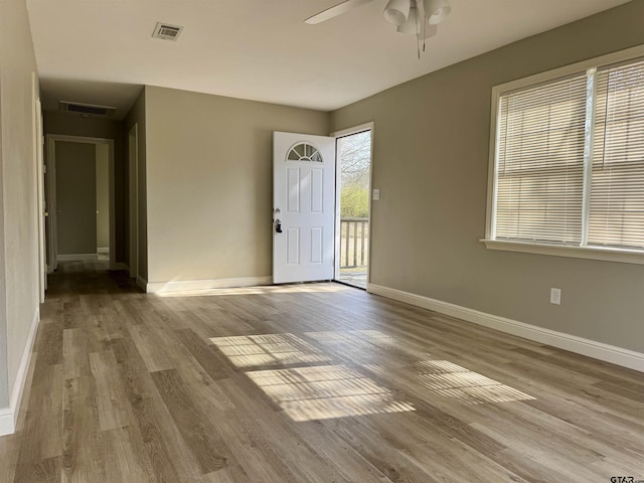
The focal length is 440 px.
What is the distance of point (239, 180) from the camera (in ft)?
19.2

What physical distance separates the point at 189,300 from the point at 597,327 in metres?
3.90

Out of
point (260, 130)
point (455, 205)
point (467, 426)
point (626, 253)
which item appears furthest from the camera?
point (260, 130)

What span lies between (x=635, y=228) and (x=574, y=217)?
0.43 metres

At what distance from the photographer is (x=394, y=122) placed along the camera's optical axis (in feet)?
16.7

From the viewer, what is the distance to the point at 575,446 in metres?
1.95

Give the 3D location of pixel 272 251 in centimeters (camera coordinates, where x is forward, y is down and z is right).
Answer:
(612, 13, -69)

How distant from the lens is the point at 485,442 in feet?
6.46

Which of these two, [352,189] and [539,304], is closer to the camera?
[539,304]

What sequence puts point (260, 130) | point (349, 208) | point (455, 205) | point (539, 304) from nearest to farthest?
1. point (539, 304)
2. point (455, 205)
3. point (260, 130)
4. point (349, 208)

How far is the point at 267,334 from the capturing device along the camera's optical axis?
3633 mm

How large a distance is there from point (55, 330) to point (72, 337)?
0.32 m

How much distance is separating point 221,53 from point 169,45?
0.46 m

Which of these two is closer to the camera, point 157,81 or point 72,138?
point 157,81

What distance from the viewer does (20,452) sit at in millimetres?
1818

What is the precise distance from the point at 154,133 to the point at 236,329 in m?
2.82

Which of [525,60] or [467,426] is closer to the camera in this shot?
[467,426]

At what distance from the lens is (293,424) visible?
83.3 inches

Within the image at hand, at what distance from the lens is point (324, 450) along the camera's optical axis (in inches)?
74.3

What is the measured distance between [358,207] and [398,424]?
627cm

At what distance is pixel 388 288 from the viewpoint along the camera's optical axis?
206 inches

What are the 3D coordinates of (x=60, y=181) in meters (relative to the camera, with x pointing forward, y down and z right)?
(8.31, -1.12, -4.90)

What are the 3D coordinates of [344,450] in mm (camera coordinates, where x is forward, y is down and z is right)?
(1881, 887, 96)
